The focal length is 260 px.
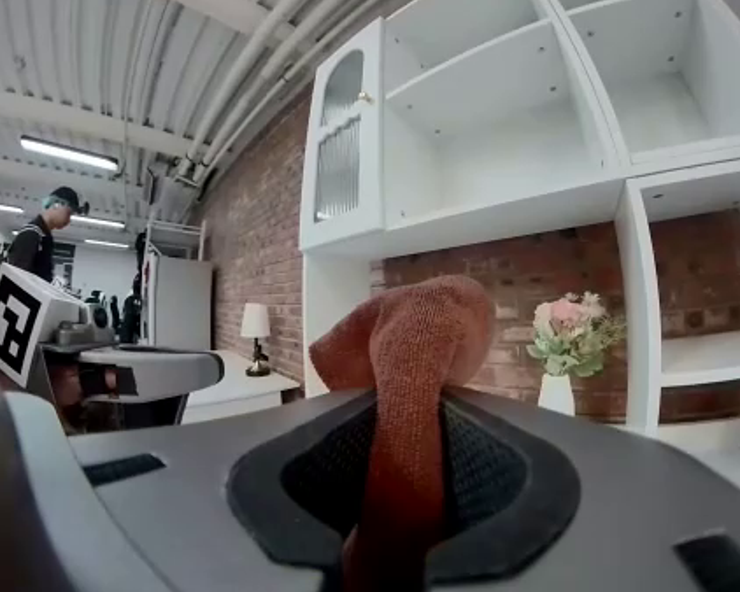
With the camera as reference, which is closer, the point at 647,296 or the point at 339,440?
the point at 339,440

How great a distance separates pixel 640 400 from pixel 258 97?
7.873ft

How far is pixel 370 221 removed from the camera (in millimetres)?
514

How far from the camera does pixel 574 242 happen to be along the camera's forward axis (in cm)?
50.2

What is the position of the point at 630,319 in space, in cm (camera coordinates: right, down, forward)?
(45.6, 6.1, 34.3)

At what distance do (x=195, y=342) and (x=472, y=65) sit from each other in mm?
2781

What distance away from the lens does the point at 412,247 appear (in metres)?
0.69

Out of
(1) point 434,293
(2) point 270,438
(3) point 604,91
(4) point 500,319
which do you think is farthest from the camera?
(4) point 500,319

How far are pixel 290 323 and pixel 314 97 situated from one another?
1.07 meters

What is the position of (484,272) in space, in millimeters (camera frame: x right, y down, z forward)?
(310, -59, 672)

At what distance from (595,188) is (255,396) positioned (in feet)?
4.46

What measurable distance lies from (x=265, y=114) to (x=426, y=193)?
1.93 metres

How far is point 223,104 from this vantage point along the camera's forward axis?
5.108 ft

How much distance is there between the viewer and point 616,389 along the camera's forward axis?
44.1 cm

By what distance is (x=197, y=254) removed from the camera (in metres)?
3.09

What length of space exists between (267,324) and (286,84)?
158.2cm

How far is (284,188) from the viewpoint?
4.956 ft

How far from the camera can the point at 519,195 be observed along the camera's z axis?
0.33 metres

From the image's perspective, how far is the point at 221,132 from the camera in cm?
188.8

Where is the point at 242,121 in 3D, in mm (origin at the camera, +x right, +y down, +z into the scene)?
(-1089, -1368, 1816)

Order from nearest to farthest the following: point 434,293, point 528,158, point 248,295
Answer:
point 434,293
point 528,158
point 248,295

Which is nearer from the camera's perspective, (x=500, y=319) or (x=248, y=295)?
(x=500, y=319)

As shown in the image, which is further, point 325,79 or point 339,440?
point 325,79
